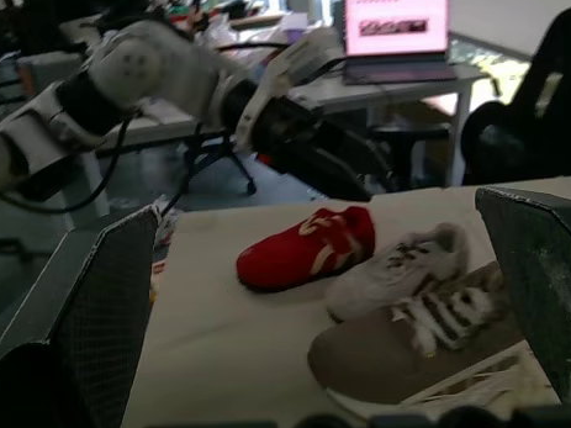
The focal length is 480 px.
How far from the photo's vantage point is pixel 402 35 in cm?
154.1

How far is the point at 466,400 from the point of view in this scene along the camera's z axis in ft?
1.153

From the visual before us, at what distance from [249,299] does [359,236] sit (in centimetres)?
14.0

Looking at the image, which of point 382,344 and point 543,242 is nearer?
point 543,242

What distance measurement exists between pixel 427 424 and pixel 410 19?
1.650 m

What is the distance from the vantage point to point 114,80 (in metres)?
0.379

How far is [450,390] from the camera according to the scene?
35.0 centimetres

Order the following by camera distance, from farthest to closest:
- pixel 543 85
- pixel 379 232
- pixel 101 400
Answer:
pixel 543 85 > pixel 379 232 > pixel 101 400

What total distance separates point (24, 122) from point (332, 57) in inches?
10.20

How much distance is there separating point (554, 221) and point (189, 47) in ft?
1.162

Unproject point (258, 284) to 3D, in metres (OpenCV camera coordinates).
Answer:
(-0.030, 0.077, 0.530)

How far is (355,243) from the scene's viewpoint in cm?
53.1

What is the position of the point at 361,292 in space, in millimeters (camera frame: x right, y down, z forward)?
(75, 76, 469)

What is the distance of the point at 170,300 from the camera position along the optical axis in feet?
1.775

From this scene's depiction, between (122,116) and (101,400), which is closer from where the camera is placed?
(101,400)

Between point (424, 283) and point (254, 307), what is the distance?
7.08 inches

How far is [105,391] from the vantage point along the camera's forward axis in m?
0.073

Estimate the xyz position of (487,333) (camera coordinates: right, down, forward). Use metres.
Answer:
(0.154, 0.091, 0.365)

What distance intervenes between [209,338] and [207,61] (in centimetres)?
26.6

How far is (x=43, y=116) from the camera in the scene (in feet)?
1.302

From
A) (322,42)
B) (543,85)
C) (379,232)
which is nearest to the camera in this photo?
(322,42)

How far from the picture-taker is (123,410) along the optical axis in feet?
0.266

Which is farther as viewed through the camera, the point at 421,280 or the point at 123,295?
the point at 421,280
